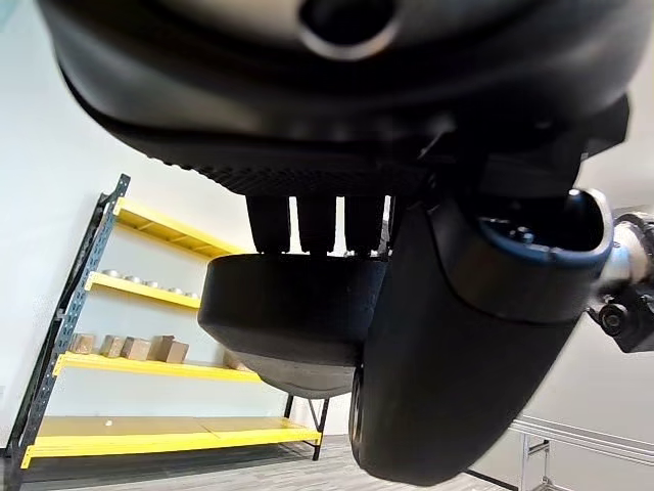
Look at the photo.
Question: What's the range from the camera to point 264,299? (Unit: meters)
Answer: It's roughly 0.109 meters from the lens.

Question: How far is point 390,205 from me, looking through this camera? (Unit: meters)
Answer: The depth is 0.100 meters.

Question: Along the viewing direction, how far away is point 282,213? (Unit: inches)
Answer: 4.6 inches, roughly.

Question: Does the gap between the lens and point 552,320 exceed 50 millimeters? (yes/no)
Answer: Yes

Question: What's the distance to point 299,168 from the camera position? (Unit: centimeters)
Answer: Roughly 6.8 centimeters.

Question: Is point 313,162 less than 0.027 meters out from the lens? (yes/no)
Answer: No

